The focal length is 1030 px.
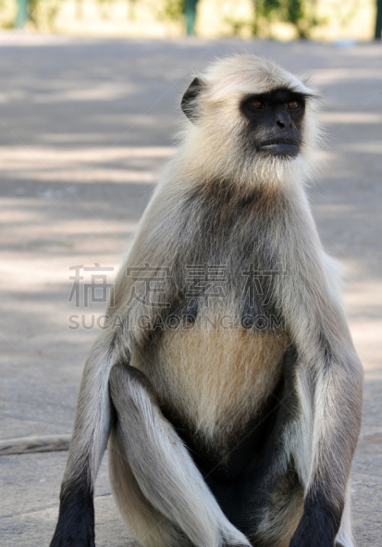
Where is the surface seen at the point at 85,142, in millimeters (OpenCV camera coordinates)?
(-995, -1239, 9747)

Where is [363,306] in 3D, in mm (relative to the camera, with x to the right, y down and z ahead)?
(898, 174, 5390)

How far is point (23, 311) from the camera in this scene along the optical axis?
5.26m

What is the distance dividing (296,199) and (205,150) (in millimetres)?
318

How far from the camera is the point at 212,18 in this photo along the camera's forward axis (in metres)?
18.9

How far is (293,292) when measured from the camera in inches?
113

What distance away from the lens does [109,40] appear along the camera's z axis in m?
16.5

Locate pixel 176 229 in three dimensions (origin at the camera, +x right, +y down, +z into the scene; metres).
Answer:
(-0.04, -0.13, 2.99)

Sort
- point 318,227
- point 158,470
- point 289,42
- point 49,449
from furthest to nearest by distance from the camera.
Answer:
1. point 289,42
2. point 318,227
3. point 49,449
4. point 158,470

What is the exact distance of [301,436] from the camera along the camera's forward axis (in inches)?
111

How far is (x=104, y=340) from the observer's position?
297 cm

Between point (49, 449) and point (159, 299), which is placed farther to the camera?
point (49, 449)

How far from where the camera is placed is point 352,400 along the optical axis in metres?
2.75

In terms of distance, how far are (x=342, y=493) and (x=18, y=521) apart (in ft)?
3.38

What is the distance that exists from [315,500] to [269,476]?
0.28 m

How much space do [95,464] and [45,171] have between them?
5997mm

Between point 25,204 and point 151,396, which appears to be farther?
point 25,204

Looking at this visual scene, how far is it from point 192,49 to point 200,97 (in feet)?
40.2

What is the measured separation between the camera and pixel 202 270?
2.96 meters

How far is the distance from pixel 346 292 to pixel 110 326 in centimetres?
285

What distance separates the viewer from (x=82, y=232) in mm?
6792

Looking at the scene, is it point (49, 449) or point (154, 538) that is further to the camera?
point (49, 449)

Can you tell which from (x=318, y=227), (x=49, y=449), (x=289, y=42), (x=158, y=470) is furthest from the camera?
(x=289, y=42)
